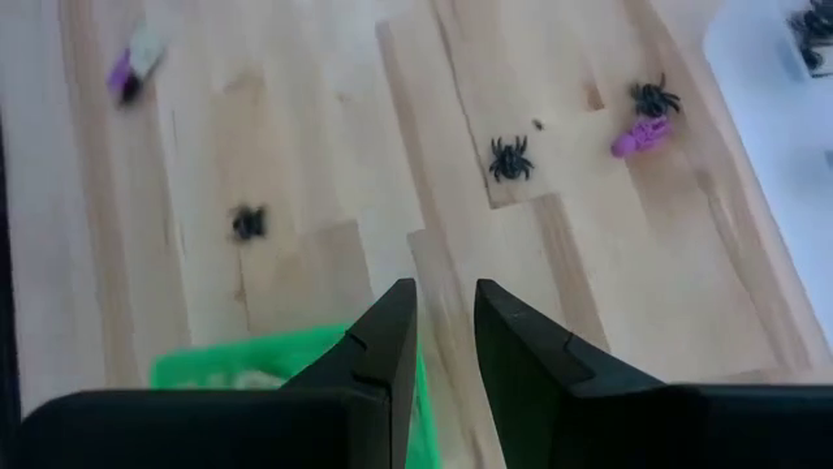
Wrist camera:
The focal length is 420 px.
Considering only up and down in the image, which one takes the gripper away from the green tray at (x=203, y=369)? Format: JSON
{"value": "up"}
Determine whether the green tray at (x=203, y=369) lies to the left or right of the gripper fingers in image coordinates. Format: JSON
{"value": "left"}
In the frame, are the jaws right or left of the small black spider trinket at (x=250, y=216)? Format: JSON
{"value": "right"}
